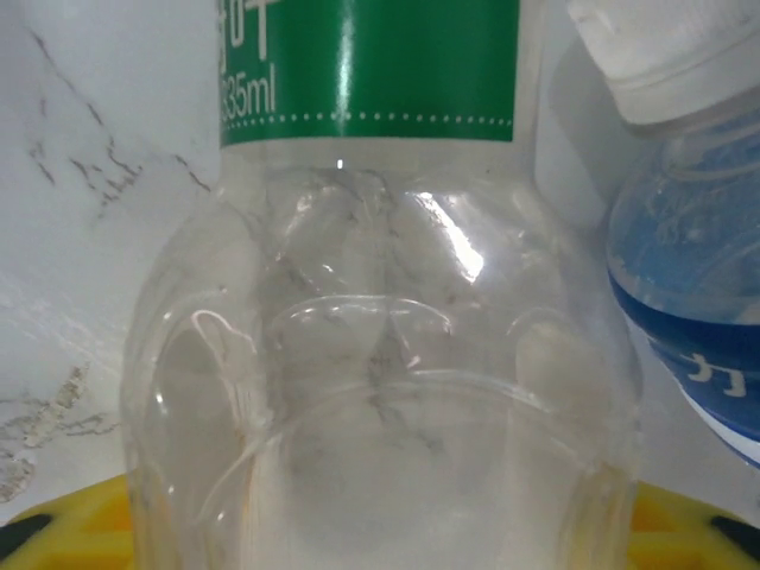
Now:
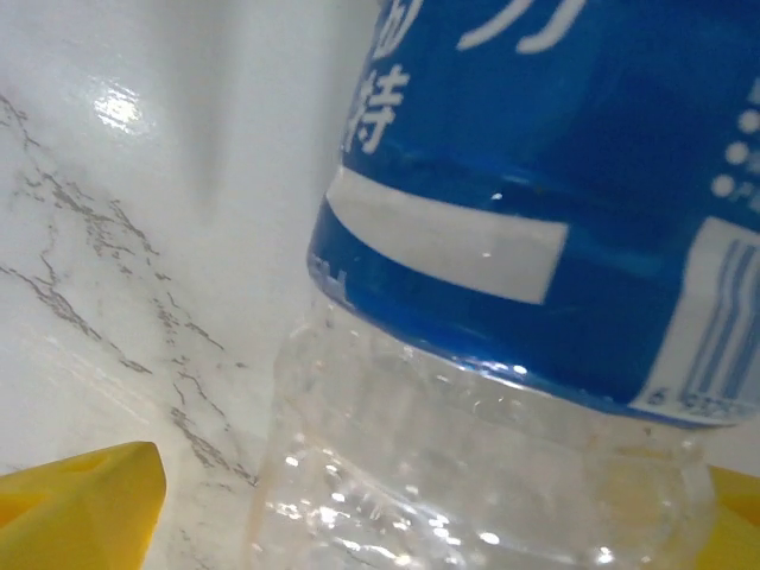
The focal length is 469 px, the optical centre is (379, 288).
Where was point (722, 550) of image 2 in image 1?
on the gripper
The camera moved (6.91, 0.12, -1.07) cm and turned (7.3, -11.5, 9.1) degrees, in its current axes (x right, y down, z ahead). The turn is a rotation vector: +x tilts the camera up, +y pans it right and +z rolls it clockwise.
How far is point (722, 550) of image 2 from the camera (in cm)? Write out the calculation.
Match in image 1: it moves with the camera, so can't triangulate
Depth by eye ≈ 6.2 cm
